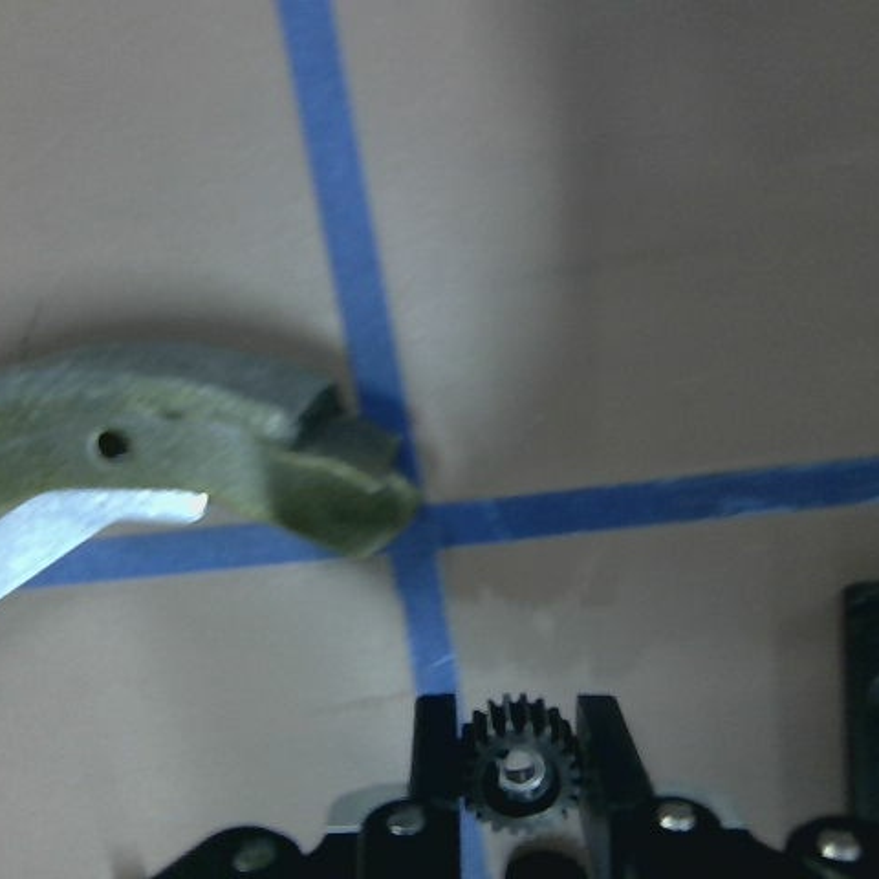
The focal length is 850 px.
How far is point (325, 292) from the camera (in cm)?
16.9
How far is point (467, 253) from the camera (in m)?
0.17
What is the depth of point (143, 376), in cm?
14.2
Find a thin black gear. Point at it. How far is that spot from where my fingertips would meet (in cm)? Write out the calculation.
Where the fingertips would meet: at (515, 747), depth ~ 16.0 cm
Thin black gear: at (524, 724), depth ~ 14.4 cm
Ahead = object depth - fingertip depth = 14.4 - 16.0 = -1.6 cm
Right of the fingertips ~ 0.0 cm
Down from the fingertips ~ -1.0 cm
Straight-line distance = sqrt(ahead**2 + right**2 + down**2) = sqrt((-1.6)**2 + 0.0**2 + (-1.0)**2) = 1.9 cm
